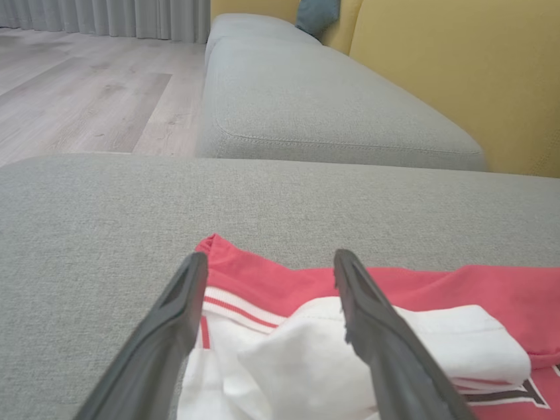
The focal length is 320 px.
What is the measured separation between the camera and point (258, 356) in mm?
125

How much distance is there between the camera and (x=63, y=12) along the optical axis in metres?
3.00

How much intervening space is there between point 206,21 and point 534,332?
12.249 feet

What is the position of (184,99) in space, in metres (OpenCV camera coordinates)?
(-0.508, -0.585, 1.742)

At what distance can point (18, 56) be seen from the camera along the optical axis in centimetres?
214.0

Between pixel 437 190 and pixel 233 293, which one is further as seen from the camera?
pixel 437 190

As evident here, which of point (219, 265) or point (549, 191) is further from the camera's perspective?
point (549, 191)

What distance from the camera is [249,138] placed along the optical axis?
55.1 cm

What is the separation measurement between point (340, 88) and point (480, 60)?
1.042ft

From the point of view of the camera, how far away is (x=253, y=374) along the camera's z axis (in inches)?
4.96

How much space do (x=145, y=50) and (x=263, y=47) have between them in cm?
209.2

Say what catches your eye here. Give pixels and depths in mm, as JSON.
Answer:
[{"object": "wooden floor", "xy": [10, 93], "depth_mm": 1533}, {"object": "yellow backrest", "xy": [507, 60], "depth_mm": 675}]

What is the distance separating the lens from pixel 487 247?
0.888 ft

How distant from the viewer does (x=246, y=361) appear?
127 millimetres

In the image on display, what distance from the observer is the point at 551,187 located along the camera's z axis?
0.42m

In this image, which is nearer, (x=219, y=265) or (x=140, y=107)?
(x=219, y=265)

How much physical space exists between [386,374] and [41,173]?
36.8 centimetres

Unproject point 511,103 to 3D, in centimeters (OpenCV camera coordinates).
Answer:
(45.7, -21.1, 65.7)
